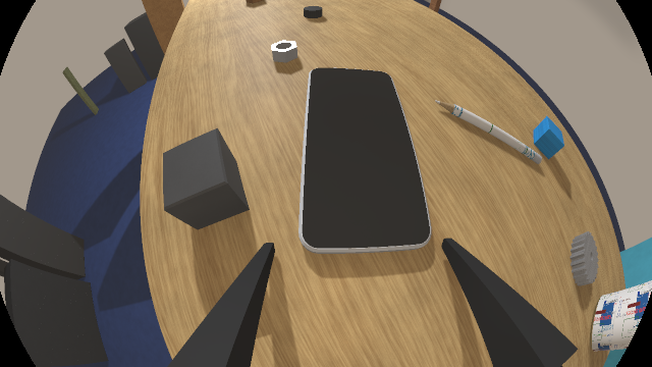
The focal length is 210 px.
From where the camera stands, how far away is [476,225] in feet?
0.393

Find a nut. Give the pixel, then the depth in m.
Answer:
[284,53], 0.181 m

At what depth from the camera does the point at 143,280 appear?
2.753 ft

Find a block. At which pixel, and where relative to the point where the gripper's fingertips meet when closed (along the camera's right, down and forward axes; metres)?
(203, 181), offset (-0.077, -0.035, -0.021)

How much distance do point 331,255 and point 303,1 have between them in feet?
1.428

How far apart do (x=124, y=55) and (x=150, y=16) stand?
1337mm

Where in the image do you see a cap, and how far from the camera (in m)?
(313, 11), 0.243 m

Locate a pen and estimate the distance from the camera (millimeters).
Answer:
(491, 129), 153 millimeters

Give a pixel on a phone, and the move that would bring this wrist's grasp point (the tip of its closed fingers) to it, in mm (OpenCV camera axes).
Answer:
(359, 167), offset (0, -44, 18)

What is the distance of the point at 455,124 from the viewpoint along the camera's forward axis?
0.161m

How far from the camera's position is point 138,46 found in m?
1.268

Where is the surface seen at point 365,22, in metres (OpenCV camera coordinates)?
(0.058, -0.239, 0.252)

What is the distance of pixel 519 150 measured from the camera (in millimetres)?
150

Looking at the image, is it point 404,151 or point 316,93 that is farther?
point 316,93

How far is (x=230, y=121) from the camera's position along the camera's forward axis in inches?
6.03

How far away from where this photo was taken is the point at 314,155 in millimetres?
130

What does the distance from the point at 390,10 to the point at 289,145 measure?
36.8 cm

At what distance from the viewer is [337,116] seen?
0.146 meters

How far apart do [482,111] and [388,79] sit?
0.361ft

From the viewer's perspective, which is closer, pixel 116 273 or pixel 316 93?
pixel 316 93

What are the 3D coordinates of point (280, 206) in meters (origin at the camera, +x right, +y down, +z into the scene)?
(-0.027, 0.014, 0.123)

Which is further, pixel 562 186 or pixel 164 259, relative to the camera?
pixel 562 186
